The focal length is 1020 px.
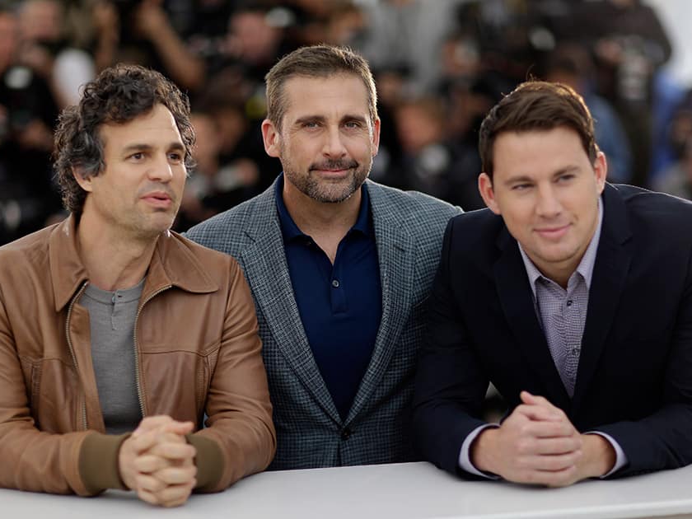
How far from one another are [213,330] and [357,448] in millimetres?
555

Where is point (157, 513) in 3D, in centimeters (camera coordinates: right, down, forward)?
(-31, 42, 170)

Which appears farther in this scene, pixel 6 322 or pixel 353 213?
pixel 353 213

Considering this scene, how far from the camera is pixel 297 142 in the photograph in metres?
2.45

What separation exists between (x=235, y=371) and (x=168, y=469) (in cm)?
41

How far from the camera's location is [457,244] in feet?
7.56

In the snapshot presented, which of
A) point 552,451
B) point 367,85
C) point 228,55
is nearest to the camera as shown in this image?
point 552,451

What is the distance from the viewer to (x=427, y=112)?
469cm

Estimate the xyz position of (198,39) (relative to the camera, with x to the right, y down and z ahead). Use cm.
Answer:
(-66, -99, 458)

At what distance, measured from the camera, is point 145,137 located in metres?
2.11

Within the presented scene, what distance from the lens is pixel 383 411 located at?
2503 mm

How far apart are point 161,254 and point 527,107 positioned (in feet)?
2.71

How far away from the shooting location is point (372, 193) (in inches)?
103

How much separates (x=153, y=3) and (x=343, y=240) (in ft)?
8.03

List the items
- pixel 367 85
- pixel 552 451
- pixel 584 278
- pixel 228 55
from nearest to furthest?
pixel 552 451 → pixel 584 278 → pixel 367 85 → pixel 228 55

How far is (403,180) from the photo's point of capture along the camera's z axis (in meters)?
4.58

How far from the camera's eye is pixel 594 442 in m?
1.83

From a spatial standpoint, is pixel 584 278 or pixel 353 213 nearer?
pixel 584 278

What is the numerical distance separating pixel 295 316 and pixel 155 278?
0.43 meters

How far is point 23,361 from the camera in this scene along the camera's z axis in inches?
79.6

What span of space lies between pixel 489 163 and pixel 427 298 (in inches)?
20.0

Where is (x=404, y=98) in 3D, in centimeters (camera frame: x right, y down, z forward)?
(27, -75, 473)

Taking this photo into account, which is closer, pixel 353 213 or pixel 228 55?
pixel 353 213
